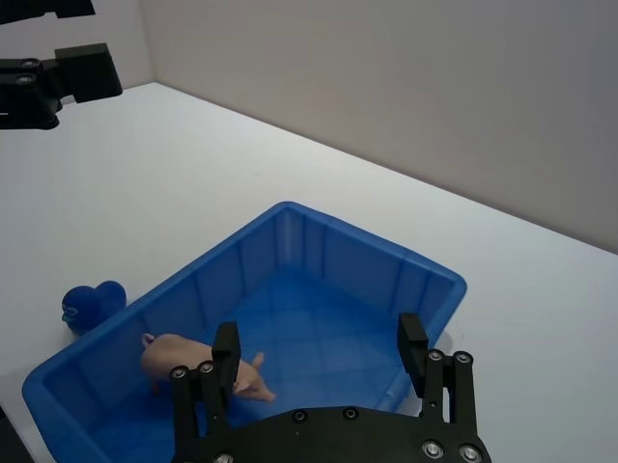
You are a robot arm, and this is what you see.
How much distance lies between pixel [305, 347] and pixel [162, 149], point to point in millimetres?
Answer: 413 mm.
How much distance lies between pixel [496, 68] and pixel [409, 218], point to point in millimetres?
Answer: 191 mm.
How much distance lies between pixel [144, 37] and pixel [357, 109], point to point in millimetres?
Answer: 518 mm.
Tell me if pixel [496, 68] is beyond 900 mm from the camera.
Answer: Nope.
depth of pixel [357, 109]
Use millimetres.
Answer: 553 mm.
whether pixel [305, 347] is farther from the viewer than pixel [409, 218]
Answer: Nope.
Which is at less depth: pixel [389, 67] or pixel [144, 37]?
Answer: Pixel [389, 67].
